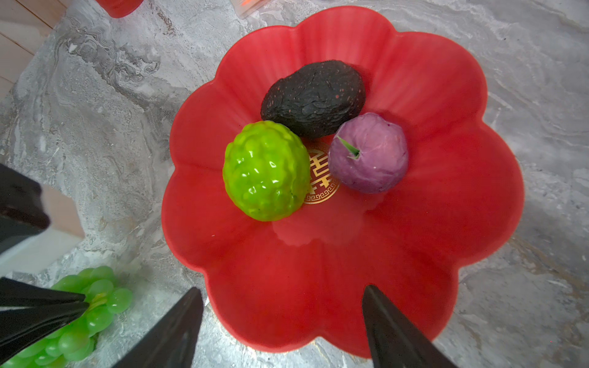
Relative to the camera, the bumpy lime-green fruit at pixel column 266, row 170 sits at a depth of 14.1 centimetres.
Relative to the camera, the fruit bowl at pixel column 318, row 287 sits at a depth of 15.3 centimetres.
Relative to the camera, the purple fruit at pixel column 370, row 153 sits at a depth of 14.2 centimetres.
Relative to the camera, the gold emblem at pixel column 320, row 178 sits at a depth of 20.0 centimetres.
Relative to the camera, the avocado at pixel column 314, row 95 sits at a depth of 16.5 centimetres.
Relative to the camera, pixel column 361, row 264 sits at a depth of 15.9 centimetres.
